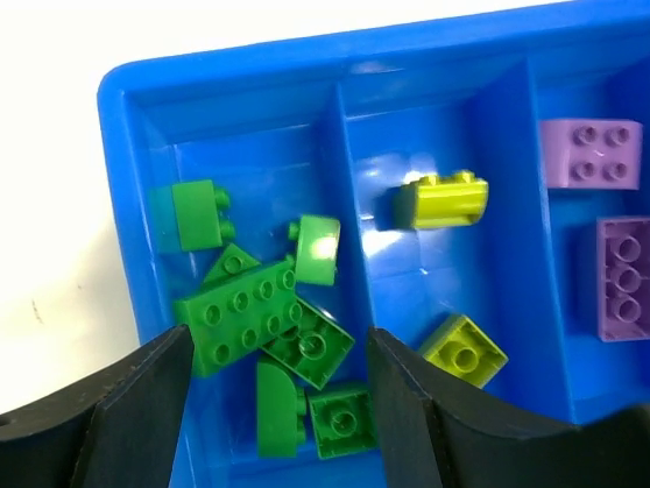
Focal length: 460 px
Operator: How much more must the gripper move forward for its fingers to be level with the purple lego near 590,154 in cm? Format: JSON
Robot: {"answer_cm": 9.9}
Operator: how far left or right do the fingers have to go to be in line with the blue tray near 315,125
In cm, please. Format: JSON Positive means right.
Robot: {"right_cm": 1.7}
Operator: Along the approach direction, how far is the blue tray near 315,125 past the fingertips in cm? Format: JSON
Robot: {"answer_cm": 13.3}
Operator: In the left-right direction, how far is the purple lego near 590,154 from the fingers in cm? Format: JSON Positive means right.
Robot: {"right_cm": 14.5}
